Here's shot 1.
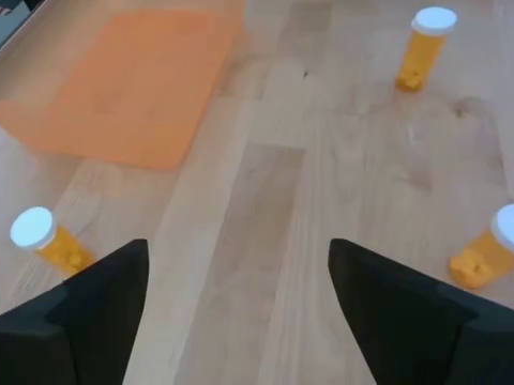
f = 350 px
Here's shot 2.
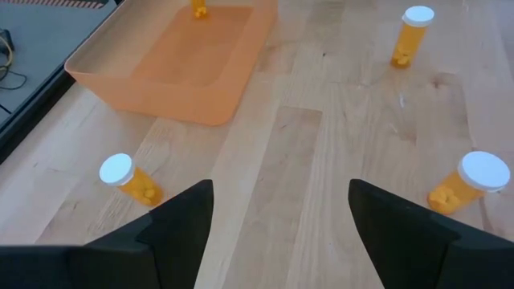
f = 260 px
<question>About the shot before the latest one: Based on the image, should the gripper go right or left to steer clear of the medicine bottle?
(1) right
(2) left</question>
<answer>1</answer>
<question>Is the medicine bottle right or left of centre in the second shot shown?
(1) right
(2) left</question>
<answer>1</answer>
